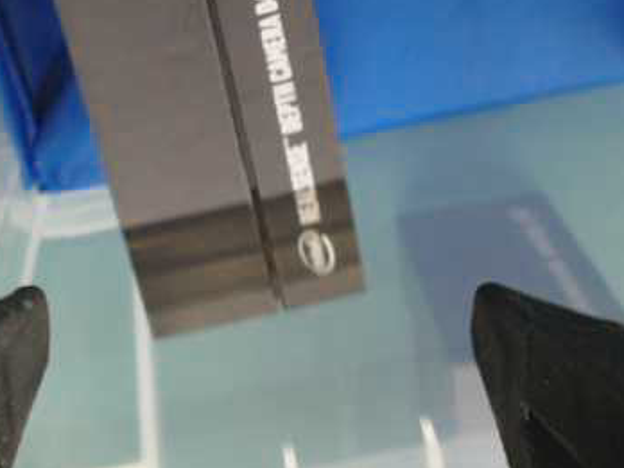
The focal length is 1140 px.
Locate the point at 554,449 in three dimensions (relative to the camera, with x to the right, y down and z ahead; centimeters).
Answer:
(2.9, 2.6, 13.9)

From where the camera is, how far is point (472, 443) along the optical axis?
0.245 metres

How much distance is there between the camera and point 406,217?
1.057ft

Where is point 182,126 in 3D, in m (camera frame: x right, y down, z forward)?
(-0.029, -0.024, 0.250)

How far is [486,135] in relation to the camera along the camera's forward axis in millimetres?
353

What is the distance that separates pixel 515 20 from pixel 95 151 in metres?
0.129

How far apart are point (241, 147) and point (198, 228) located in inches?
0.86

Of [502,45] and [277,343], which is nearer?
[277,343]

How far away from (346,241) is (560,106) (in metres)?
0.119

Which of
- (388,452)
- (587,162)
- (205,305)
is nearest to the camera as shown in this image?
(388,452)

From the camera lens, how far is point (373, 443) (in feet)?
0.813

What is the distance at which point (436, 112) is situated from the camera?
1.168 feet

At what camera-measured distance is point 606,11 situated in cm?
34.6

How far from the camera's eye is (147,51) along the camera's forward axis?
0.793ft

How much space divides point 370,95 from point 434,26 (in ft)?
0.093

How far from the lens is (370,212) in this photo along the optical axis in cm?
32.5

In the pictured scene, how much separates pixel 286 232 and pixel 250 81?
1.49 inches

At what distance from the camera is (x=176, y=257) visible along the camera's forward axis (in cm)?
26.5

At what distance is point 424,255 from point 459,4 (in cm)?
8.0

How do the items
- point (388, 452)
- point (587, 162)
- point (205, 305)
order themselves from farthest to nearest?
1. point (587, 162)
2. point (205, 305)
3. point (388, 452)

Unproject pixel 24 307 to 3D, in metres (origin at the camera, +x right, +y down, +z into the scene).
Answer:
(-0.039, 0.010, 0.151)

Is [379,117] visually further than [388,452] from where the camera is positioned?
Yes
